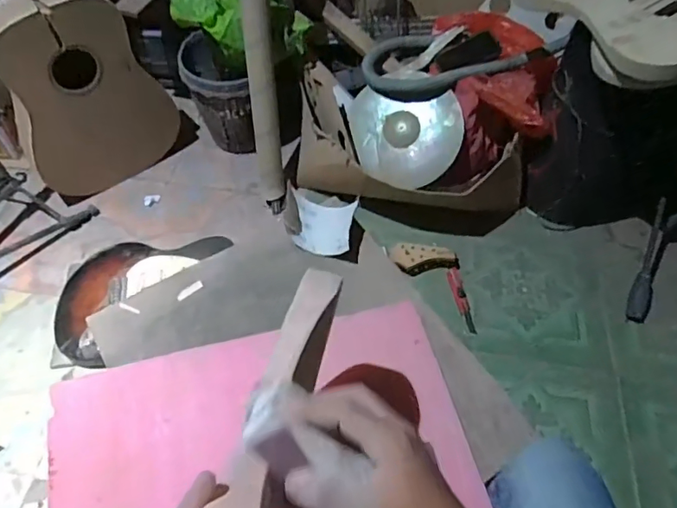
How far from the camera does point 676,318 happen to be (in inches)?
48.62

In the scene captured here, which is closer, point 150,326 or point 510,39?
point 150,326

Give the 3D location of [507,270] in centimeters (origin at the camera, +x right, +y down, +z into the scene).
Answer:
(43.6, 4.2, 131.9)

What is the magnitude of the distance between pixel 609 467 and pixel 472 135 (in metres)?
0.790

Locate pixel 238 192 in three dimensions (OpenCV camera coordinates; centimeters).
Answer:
(-27.7, -17.0, 144.3)

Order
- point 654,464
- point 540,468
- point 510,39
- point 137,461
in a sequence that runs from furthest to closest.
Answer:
point 510,39 > point 654,464 > point 137,461 > point 540,468

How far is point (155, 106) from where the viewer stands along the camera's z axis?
53.49 inches

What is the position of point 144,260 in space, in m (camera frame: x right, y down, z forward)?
(-0.471, 0.015, 1.270)

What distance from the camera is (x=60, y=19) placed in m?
1.091

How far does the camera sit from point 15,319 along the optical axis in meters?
1.223

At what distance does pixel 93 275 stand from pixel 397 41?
0.972 m

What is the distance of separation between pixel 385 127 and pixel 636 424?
34.27 inches

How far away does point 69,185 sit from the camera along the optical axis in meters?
1.349

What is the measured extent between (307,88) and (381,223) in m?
0.394

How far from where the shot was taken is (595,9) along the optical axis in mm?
961

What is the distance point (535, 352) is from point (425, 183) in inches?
18.64

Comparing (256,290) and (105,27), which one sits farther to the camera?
(105,27)

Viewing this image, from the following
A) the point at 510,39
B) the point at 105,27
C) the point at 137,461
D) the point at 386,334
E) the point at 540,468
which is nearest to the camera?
the point at 540,468

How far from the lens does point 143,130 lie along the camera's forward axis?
1379 mm

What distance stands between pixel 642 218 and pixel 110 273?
1.328m

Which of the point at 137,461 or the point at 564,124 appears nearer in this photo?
the point at 137,461

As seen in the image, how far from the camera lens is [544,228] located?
136.5cm

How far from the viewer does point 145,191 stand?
1438 millimetres
